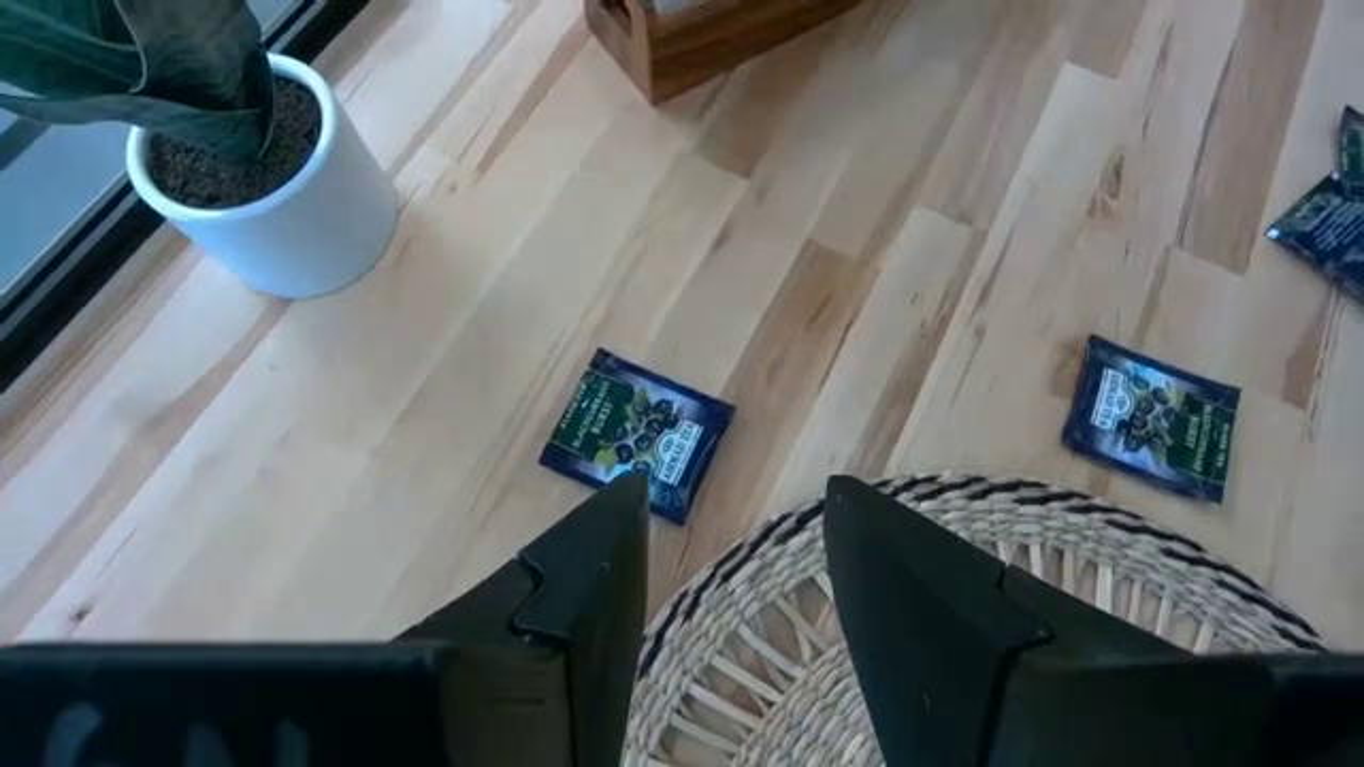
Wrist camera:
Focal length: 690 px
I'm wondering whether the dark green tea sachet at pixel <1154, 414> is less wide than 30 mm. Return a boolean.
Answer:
False
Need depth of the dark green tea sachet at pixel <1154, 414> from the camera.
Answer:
340 mm.
